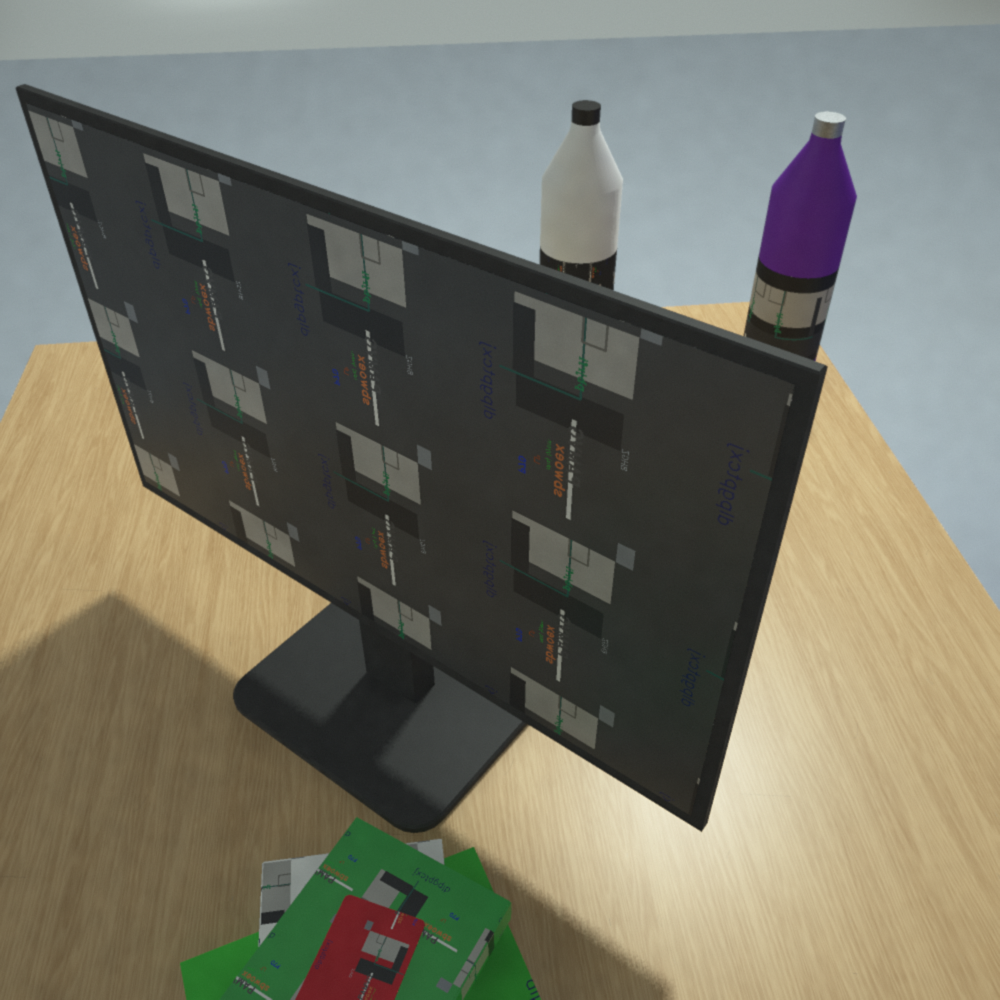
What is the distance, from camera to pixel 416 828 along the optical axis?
0.718 meters

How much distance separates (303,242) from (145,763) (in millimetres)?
451

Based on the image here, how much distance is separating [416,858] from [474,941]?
2.59 inches

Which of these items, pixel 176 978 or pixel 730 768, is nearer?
pixel 176 978

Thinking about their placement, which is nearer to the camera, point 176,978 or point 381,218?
point 381,218

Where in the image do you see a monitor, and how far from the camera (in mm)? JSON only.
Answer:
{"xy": [438, 468], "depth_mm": 586}

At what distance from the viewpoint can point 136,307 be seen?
0.709 meters

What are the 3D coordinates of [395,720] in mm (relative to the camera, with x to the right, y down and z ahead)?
(-85, 179, 788)

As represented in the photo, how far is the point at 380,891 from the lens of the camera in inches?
23.92

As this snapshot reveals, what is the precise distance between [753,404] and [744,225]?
3.168m

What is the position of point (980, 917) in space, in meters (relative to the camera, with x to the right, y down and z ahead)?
(0.335, 0.291, 0.676)

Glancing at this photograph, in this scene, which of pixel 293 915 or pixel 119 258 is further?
pixel 119 258

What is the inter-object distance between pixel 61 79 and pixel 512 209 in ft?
8.246

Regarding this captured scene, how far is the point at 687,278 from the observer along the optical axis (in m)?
3.079

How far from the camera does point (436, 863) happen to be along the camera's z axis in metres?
0.622

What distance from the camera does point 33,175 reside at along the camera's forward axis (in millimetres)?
3689

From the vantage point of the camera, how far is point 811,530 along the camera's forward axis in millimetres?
973

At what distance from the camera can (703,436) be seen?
446 millimetres
